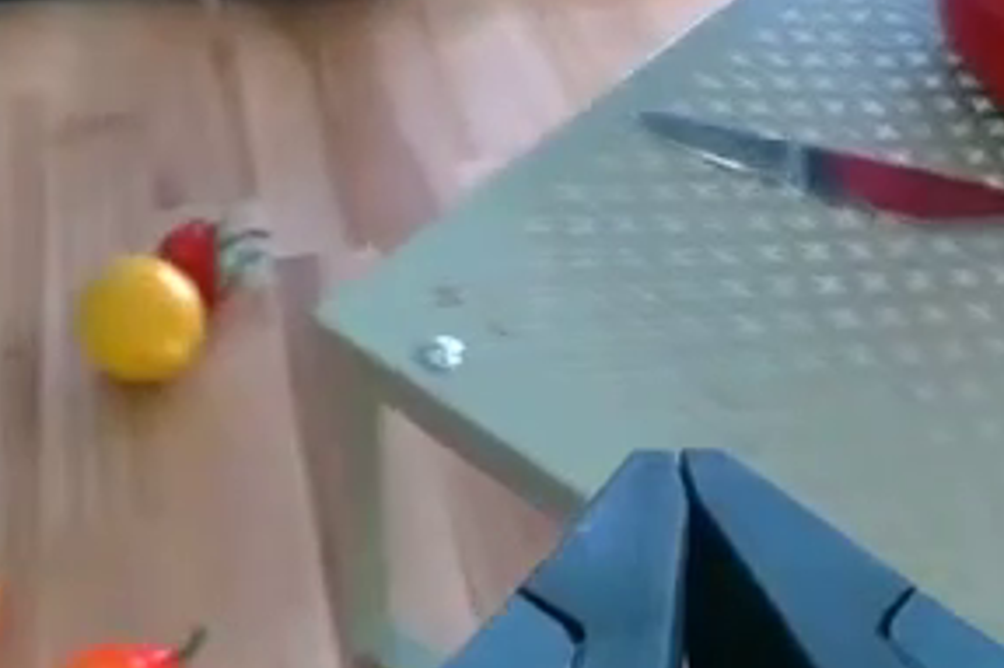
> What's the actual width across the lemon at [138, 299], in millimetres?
It measures about 45 millimetres.
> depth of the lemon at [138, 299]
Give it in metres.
It's roughly 0.398 metres from the lens.
